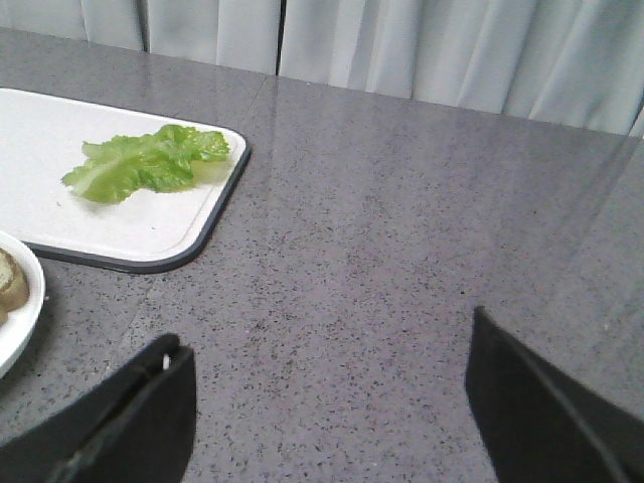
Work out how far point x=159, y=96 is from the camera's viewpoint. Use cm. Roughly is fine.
~62 cm
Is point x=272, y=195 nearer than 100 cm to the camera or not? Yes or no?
yes
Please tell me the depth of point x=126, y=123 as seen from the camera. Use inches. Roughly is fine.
~21 in
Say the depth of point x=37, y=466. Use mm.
~65 mm
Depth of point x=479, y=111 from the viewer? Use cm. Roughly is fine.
~73 cm
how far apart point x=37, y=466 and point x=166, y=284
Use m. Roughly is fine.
~0.31 m
